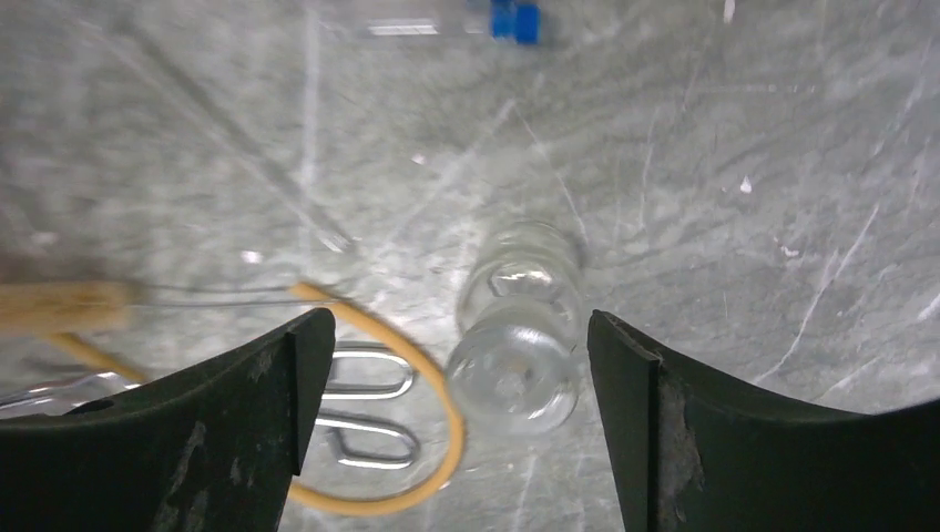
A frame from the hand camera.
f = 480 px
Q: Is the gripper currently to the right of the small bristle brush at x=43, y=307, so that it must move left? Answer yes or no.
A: yes
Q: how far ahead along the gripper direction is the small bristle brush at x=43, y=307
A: 2.2 in more.
